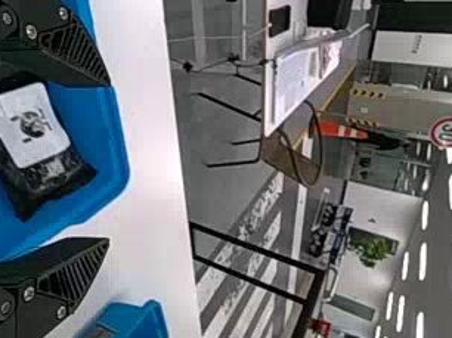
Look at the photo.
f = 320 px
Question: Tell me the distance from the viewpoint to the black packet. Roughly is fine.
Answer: about 30 cm

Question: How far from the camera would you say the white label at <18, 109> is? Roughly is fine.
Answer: about 28 cm

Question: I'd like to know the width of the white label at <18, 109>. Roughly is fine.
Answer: about 5 cm

